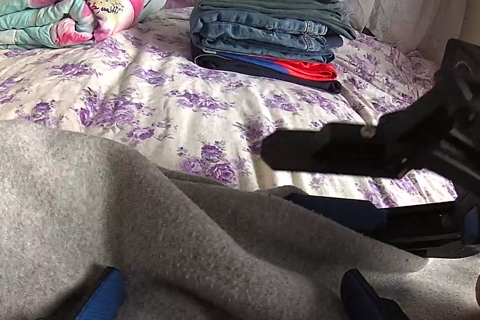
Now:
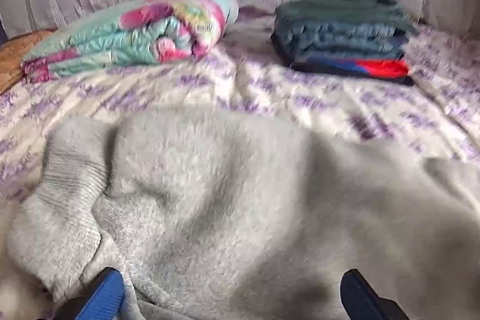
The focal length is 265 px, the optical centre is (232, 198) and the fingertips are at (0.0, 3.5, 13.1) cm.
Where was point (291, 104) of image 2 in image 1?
[173, 102]
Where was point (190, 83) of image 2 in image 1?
[68, 72]
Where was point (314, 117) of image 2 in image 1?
[195, 119]
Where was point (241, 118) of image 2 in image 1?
[24, 132]
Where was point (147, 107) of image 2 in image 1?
[11, 99]
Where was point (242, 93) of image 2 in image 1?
[121, 86]
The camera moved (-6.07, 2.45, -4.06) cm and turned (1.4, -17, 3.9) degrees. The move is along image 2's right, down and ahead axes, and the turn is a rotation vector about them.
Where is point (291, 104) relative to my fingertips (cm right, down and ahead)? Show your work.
In image 1: (173, 102)
Lens distortion: too large to triangulate
Depth ≈ 29.6 cm
Right of the camera ≈ 7.1 cm
Down from the camera ≈ -11.2 cm
Offset = (right, down, depth) - fingertips = (7.1, -11.2, 29.6) - (0.0, 3.5, 13.1) = (7.1, -14.7, 16.5) cm
Between the fingers? no
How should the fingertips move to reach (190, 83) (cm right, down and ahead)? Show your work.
In image 1: (68, 72)
Lens distortion: too large to triangulate
Depth ≈ 30.9 cm
Right of the camera ≈ -5.3 cm
Down from the camera ≈ -14.6 cm
Offset = (right, down, depth) - fingertips = (-5.3, -14.6, 30.9) - (0.0, 3.5, 13.1) = (-5.3, -18.1, 17.8) cm
Between the fingers? no
